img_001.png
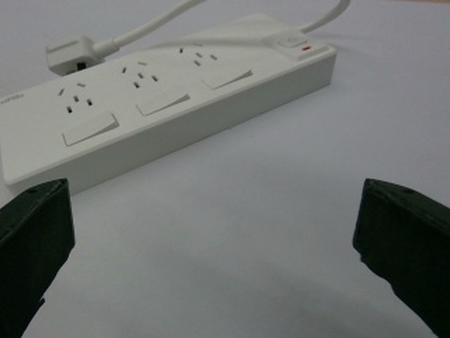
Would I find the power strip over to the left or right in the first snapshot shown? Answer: left
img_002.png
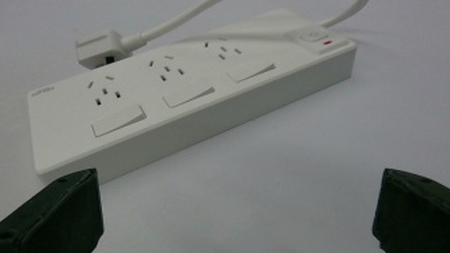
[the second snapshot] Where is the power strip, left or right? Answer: left
